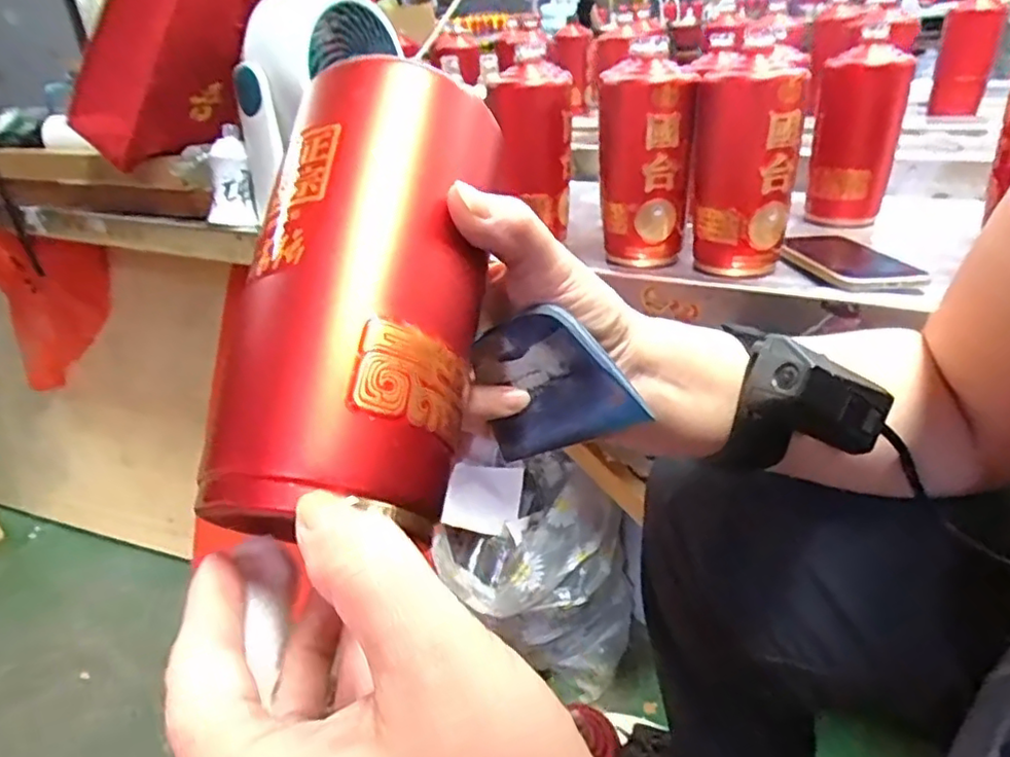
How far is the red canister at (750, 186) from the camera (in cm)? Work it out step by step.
Edge pixels: (754, 73), (734, 277)
Actual size ~ 18.0 cm
Size in pixels = sqrt((754 - 734)**2 + (277 - 73)**2) = 205 px
Focal length ~ 650 px
Distance from the camera = focal length * actual size / size in pixels = 650 * 18.0 / 205 = 57.1 cm
